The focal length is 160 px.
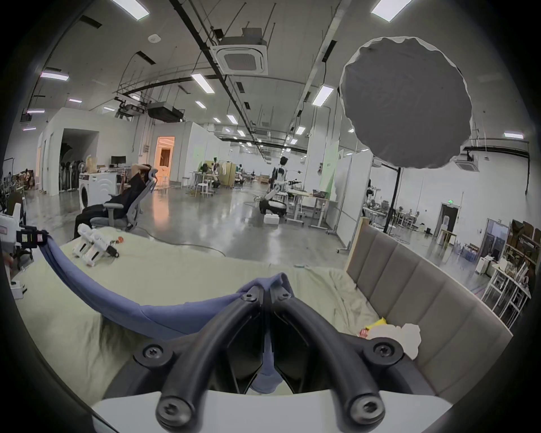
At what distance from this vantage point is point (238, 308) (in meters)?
0.072

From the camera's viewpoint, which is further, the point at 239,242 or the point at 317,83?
the point at 317,83

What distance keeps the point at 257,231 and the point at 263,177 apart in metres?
4.675

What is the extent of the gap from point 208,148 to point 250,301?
7711 millimetres

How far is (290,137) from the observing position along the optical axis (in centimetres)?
691.1

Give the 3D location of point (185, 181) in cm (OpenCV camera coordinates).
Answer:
(-351.2, -145.9, 593.0)

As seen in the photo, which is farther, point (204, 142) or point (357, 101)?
point (204, 142)

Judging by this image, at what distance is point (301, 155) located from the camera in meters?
6.771

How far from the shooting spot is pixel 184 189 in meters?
5.759

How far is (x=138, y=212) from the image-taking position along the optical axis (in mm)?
1466

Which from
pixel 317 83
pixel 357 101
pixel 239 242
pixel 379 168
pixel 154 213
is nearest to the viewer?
pixel 357 101

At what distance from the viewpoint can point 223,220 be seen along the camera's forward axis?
314.2 centimetres

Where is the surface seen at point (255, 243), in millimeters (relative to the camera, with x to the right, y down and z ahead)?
(-230, 399, 2366)

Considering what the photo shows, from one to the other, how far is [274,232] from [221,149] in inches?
233.22

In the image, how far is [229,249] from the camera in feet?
6.671

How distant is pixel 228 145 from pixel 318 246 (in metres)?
6.818

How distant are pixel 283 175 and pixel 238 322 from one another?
396.2cm

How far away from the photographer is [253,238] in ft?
8.363

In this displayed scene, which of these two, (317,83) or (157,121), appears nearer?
(317,83)

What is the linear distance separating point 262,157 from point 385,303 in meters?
7.224

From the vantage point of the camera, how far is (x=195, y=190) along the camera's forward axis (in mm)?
5353

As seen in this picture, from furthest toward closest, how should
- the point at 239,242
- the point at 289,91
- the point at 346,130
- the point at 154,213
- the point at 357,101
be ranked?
the point at 346,130
the point at 289,91
the point at 154,213
the point at 239,242
the point at 357,101

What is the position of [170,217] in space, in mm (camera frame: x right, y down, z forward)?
(-1945, 15, 2734)
